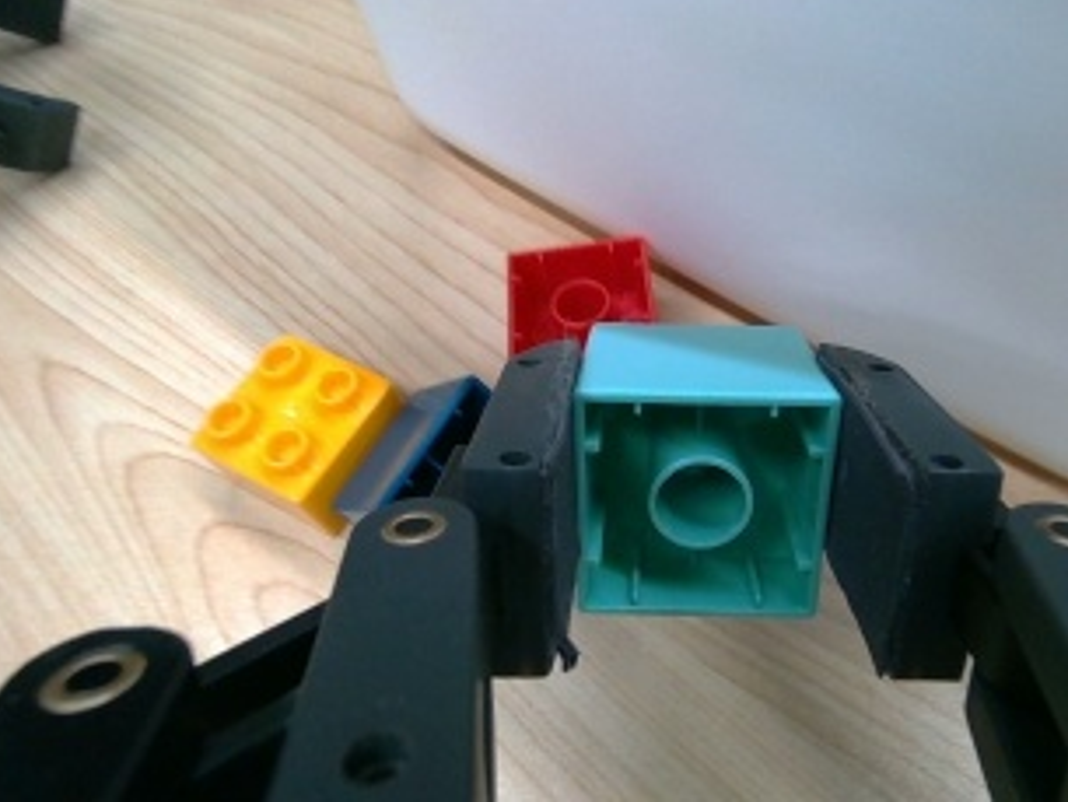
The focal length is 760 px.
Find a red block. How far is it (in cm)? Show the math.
Location: (579, 288)
Edge pixels: (510, 304), (649, 286)
Size in the image = sqrt((649 - 510)^2 + (304 - 286)^2) = 140 px
Actual size ≈ 3.1 cm
Distance from the camera = focal length * actual size / size in the image = 760 * 3.1 / 140 = 16.8 cm
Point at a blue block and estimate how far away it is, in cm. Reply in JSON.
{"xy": [418, 446], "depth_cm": 14.0}
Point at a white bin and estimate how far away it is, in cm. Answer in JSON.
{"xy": [947, 173], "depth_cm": 11.0}
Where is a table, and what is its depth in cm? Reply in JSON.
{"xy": [106, 278], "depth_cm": 21.3}
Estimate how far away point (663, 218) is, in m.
0.167
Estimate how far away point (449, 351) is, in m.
0.188
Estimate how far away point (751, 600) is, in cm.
9.8
